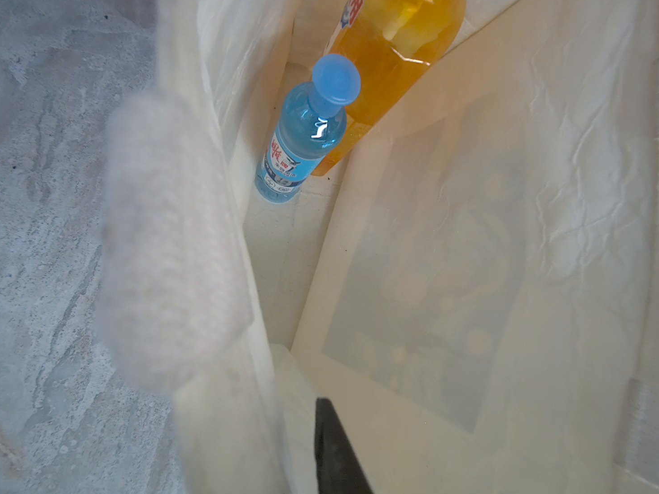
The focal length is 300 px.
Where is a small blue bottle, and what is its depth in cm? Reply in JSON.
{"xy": [311, 125], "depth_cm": 20.7}
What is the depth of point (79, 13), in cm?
30.6
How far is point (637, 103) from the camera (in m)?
0.155
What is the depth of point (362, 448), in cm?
22.1
